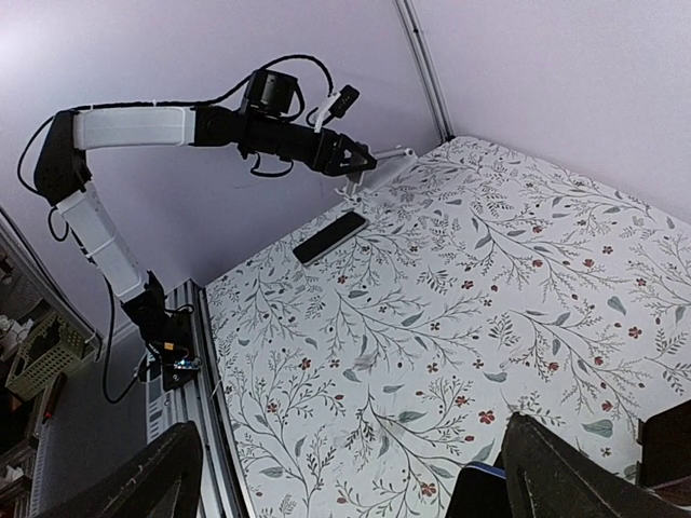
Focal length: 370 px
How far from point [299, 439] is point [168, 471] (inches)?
Approximately 14.5 inches.

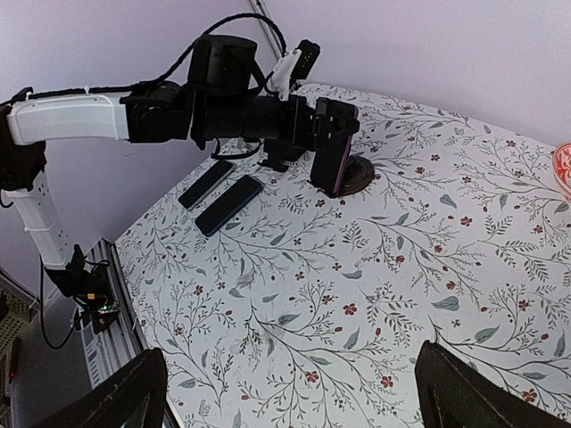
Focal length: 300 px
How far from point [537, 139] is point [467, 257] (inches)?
Approximately 11.6 inches.

